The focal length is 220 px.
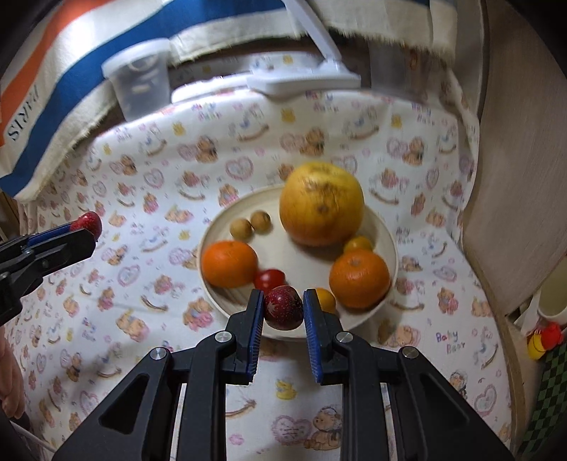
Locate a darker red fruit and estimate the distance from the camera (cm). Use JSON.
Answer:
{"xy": [284, 307], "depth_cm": 11.2}

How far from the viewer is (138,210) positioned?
0.29 m

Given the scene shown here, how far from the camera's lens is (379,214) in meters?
0.26

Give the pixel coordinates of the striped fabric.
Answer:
(46, 106)

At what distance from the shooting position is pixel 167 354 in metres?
0.06

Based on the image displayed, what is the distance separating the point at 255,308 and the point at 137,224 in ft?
0.93

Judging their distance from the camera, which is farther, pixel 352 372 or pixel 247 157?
pixel 247 157

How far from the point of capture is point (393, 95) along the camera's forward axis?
20.1 centimetres

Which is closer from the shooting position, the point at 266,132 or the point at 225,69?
the point at 266,132

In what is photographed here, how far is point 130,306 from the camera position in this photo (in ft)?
0.60

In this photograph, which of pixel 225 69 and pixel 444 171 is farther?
pixel 225 69

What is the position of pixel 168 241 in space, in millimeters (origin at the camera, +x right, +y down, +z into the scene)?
(-147, 3, 250)

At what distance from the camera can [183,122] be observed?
8.38 inches

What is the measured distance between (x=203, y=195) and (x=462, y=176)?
1.234 feet

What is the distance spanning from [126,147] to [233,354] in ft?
0.99

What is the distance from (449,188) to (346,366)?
0.31m

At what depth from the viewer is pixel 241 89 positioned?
0.23 metres

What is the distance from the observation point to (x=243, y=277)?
0.566 feet

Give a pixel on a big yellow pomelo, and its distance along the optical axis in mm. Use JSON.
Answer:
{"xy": [321, 204], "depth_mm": 180}

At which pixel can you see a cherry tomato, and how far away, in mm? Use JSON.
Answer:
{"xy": [268, 280], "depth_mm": 176}

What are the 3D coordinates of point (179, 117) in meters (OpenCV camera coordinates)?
(-0.123, -0.145, 0.208)
